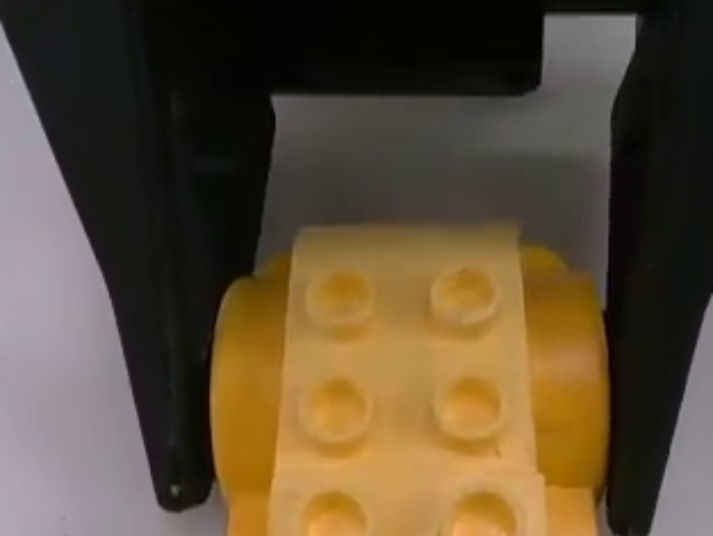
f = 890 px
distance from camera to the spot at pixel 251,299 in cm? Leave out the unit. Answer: 12.8
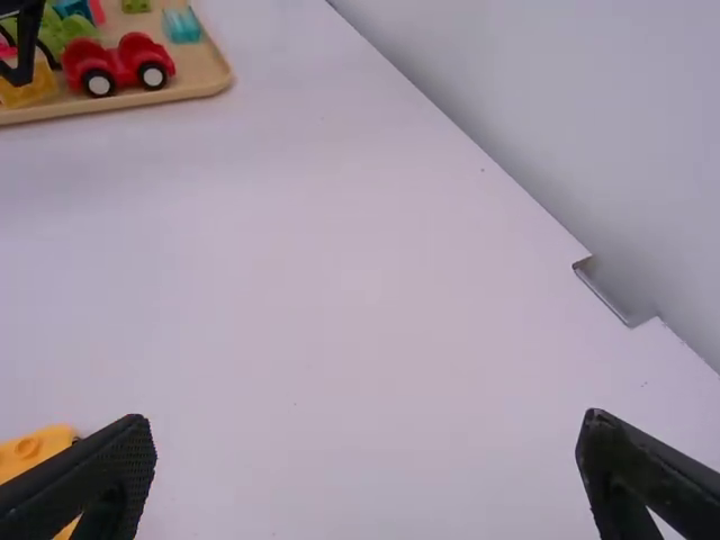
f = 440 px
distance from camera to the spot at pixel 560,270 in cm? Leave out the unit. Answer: 35.1
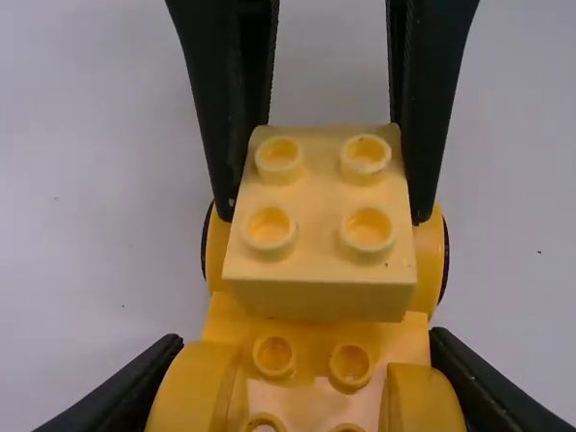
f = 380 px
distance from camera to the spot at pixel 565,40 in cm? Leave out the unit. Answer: 18.2
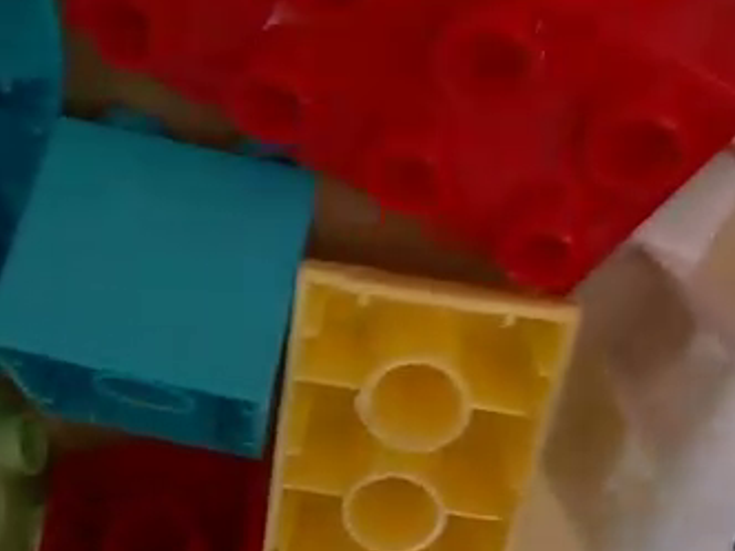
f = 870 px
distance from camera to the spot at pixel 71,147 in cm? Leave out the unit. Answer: 10.1
